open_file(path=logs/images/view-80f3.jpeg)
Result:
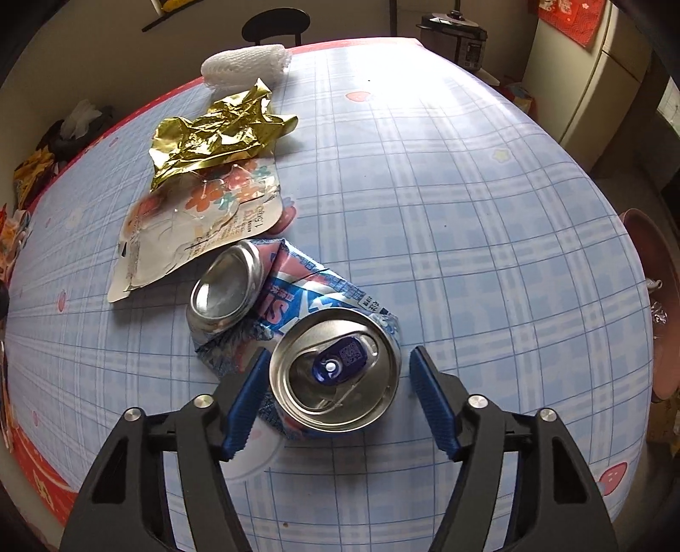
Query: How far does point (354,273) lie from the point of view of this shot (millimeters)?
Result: Approximately 144 millimeters.
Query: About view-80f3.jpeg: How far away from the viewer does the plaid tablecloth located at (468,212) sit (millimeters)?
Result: 149 millimeters from the camera.
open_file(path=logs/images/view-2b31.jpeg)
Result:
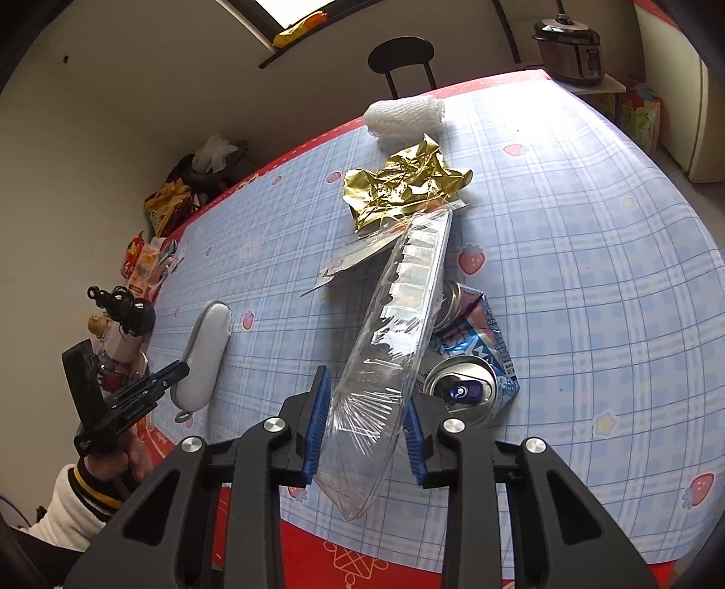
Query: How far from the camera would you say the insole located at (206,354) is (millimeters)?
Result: I'd estimate 318 millimeters.
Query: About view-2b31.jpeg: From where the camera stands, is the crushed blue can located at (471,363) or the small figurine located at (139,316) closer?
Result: It's the crushed blue can.
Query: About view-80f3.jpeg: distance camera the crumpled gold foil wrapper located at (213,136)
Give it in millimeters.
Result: It's roughly 191 millimeters from the lens.
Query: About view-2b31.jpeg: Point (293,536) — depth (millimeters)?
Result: Somewhere near 200 millimeters.
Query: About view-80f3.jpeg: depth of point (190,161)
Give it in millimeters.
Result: It's 179 millimeters away.
